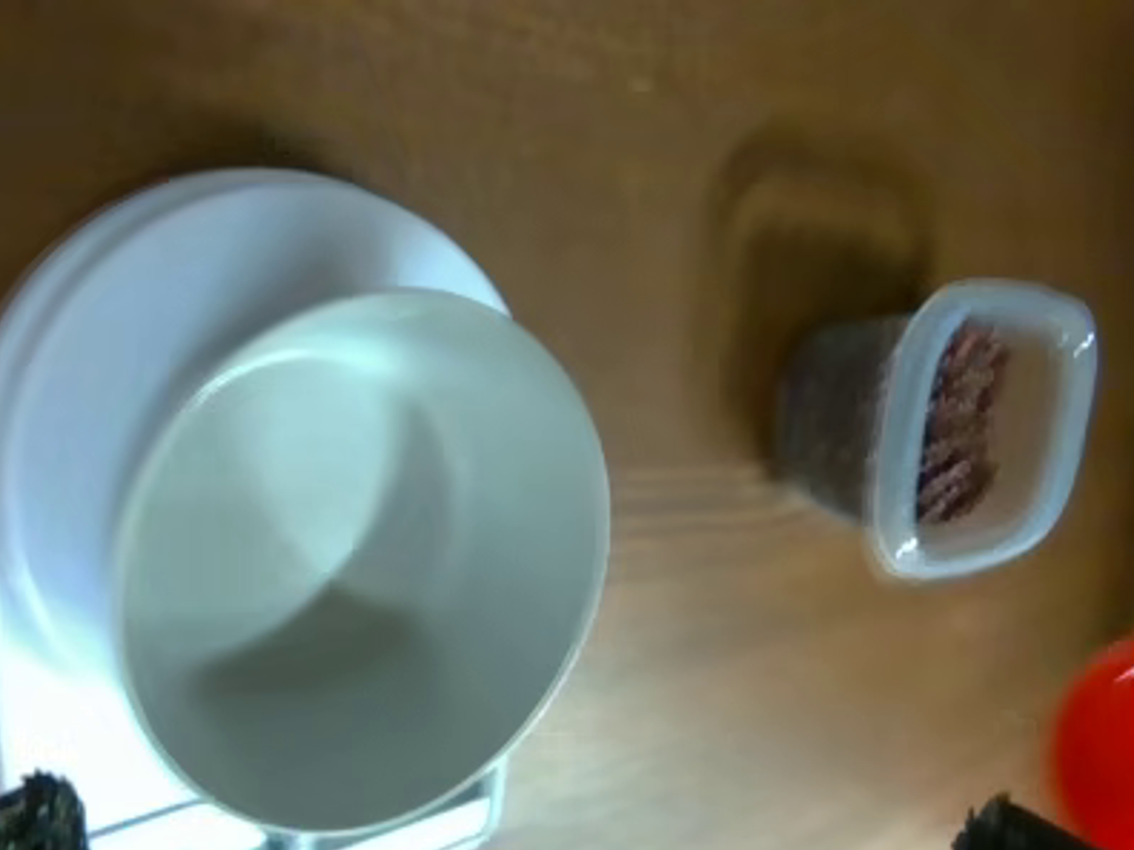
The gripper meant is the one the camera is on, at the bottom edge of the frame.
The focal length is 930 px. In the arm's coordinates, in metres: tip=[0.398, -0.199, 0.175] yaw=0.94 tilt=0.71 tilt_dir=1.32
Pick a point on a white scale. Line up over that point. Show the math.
White scale: pixel (227, 247)
Where the gripper would land: (131, 557)
Gap right in the image ≈ 0.025 m
Gap up in the image ≈ 0.067 m
Image right, in the arm's axes = (cos(yaw), sin(yaw)) = (cos(0.94), sin(0.94)) = (0.590, 0.808)
Image up, in the arm's axes = (-sin(yaw), cos(yaw)) = (-0.808, 0.590)
Move = gap right × image right + gap up × image up = 0.025 × (0.590, 0.808) + 0.067 × (-0.808, 0.590) = (-0.039, 0.060) m
New position = tip + move = (0.398, -0.199) + (-0.039, 0.060) = (0.359, -0.139) m
Distance to move = √((-0.039)² + 0.060²) = 0.072 m
Lined up before the move (within 0.02 m)? 0.072 ≥ 0.02, so no
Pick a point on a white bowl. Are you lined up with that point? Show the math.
White bowl: pixel (367, 528)
Where the gripper would land: (131, 557)
Gap right in the image ≈ 0.060 m
Gap up in the image ≈ -0.002 m
Image right, in the arm's axes = (cos(yaw), sin(yaw)) = (cos(0.94), sin(0.94)) = (0.590, 0.808)
Image up, in the arm's axes = (-sin(yaw), cos(yaw)) = (-0.808, 0.590)
Move = gap right × image right + gap up × image up = 0.060 × (0.590, 0.808) + (-0.002) × (-0.808, 0.590) = (0.037, 0.047) m
New position = tip + move = (0.398, -0.199) + (0.037, 0.047) = (0.435, -0.152) m
Distance to move = √(0.037² + 0.047²) = 0.060 m
Lined up (within 0.02 m)? 0.060 ≥ 0.02, so no
